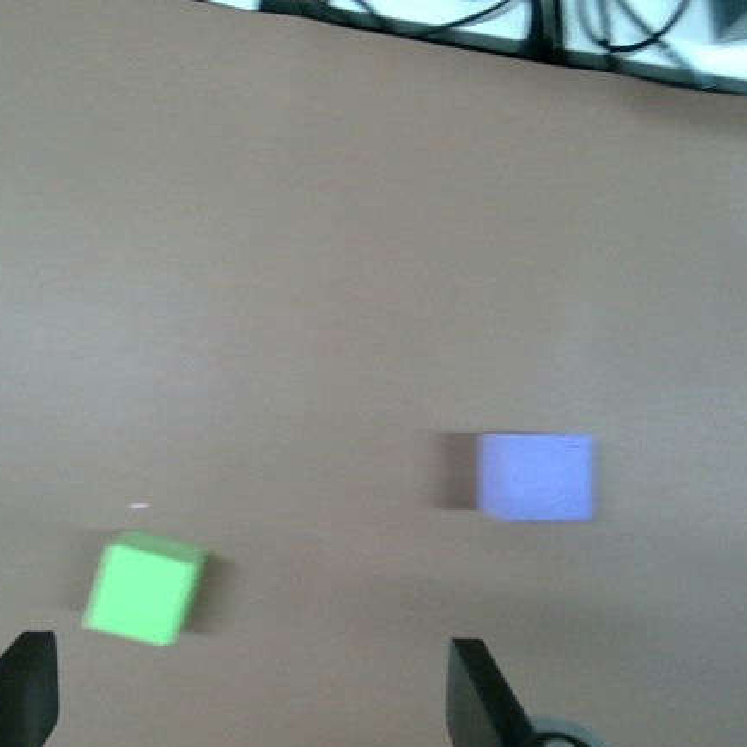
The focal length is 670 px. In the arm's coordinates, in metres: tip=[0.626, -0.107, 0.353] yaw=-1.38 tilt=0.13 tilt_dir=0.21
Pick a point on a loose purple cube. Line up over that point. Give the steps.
Loose purple cube: at (534, 476)
Going straight down, the gripper lands at: (285, 517)
Error right in the picture ≈ 0.175 m
Error up in the picture ≈ 0.030 m
Picture right, in the arm's axes = (cos(yaw), sin(yaw)) = (cos(-1.38), sin(-1.38)) = (0.190, -0.982)
Picture up, in the arm's axes = (-sin(yaw), cos(yaw)) = (0.982, 0.190)
Move = error right × picture right + error up × picture up = 0.175 × (0.190, -0.982) + 0.030 × (0.982, 0.190) = (0.063, -0.166) m
Goal = tip + move = (0.626, -0.107) + (0.063, -0.166) = (0.689, -0.273) m
Distance to move = √(0.063² + (-0.166)²) = 0.178 m
Already lined up (within 0.02 m)? 0.178 ≥ 0.02, so no
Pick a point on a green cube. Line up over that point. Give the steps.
Green cube: at (145, 589)
Going straight down, the gripper lands at: (285, 517)
Error right in the picture ≈ -0.097 m
Error up in the picture ≈ -0.042 m
Picture right, in the arm's axes = (cos(yaw), sin(yaw)) = (cos(-1.38), sin(-1.38)) = (0.190, -0.982)
Picture up, in the arm's axes = (-sin(yaw), cos(yaw)) = (0.982, 0.190)
Move = error right × picture right + error up × picture up = -0.097 × (0.190, -0.982) + (-0.042) × (0.982, 0.190) = (-0.060, 0.087) m
Goal = tip + move = (0.626, -0.107) + (-0.060, 0.087) = (0.566, -0.020) m
Distance to move = √((-0.060)² + 0.087²) = 0.106 m
Already lined up (within 0.02 m)? 0.106 ≥ 0.02, so no
